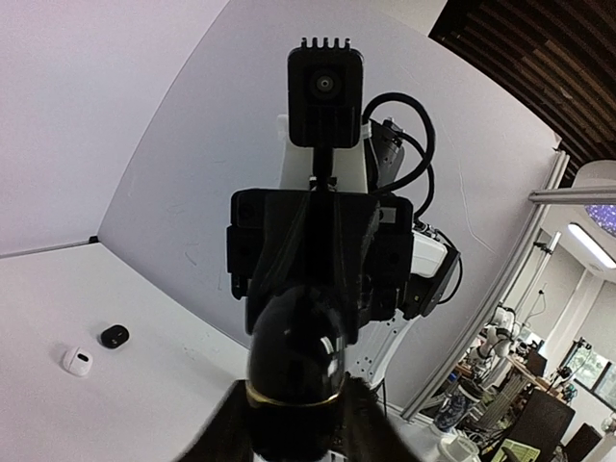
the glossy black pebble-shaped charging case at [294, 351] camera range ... 6.8 centimeters
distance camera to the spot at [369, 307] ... 16.3 centimeters
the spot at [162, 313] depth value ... 71.9 centimeters
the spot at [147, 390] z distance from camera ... 46.6 centimeters
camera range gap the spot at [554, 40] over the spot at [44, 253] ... 101.7 centimeters
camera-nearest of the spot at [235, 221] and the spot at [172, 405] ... the spot at [235, 221]
